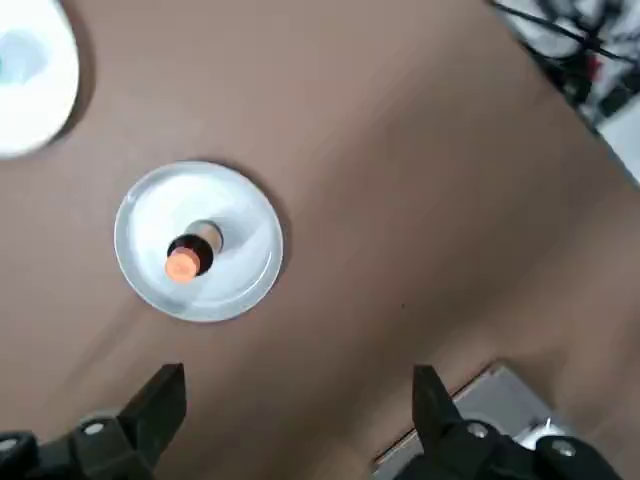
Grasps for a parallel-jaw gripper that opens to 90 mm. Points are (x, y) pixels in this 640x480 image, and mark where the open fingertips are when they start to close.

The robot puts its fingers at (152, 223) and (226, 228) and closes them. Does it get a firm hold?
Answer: No

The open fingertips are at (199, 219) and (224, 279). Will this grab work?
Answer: No

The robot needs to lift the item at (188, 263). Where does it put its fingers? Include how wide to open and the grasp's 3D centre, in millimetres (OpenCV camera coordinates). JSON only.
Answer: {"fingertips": [[181, 223], [202, 284]], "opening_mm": 65, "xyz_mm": [-126, 9, 378]}

